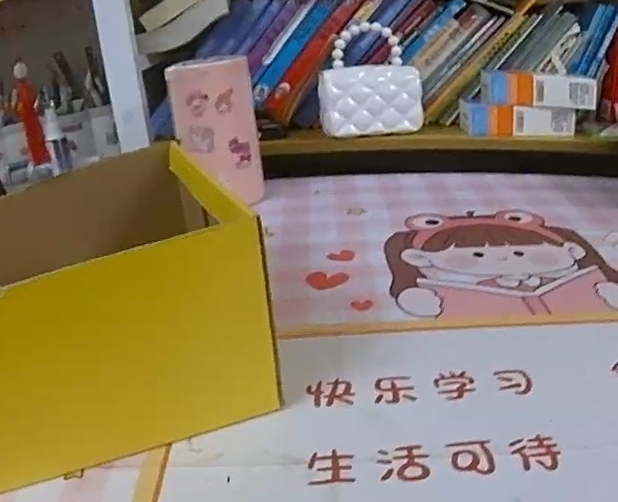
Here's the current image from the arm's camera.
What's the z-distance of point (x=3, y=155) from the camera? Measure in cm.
about 87.6 centimetres
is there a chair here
no
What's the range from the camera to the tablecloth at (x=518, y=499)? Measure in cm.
about 27.1 centimetres
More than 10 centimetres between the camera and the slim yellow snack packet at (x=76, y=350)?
slim yellow snack packet not found
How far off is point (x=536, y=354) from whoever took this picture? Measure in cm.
about 38.3 centimetres
